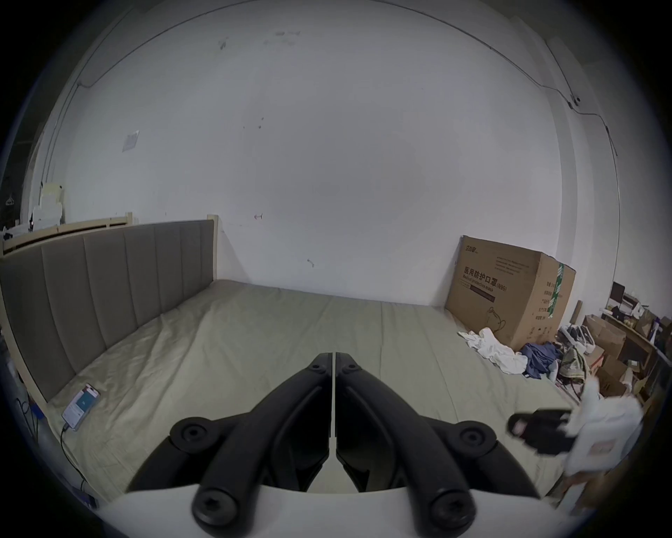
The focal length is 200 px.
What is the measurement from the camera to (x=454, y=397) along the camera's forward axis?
43.9cm

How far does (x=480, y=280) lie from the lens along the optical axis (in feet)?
2.992

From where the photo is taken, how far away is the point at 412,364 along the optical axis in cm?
59.4

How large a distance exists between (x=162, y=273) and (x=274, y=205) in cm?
67.3

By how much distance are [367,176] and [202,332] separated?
106.7 centimetres

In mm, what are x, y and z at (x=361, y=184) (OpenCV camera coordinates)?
(139, -472, 1024)

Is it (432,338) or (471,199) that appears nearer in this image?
(432,338)

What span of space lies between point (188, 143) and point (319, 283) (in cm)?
128.7

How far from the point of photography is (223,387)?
37.9cm

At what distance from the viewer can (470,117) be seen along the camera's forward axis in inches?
35.63

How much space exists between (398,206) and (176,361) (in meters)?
1.207

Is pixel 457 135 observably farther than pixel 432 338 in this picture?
Yes

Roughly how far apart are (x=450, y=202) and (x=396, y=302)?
723 millimetres

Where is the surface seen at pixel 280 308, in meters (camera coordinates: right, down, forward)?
(-0.249, 0.173, 0.867)

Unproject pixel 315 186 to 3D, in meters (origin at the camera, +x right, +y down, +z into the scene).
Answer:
(-0.110, -0.456, 1.018)

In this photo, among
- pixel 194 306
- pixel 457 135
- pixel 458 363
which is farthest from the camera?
pixel 457 135

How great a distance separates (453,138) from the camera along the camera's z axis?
0.953 metres

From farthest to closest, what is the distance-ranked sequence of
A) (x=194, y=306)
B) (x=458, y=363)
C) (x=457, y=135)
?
(x=457, y=135) → (x=194, y=306) → (x=458, y=363)

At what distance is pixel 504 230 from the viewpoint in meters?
1.113

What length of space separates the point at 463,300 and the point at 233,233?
1.432 metres

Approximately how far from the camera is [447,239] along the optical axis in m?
1.119

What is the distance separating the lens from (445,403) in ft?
1.366
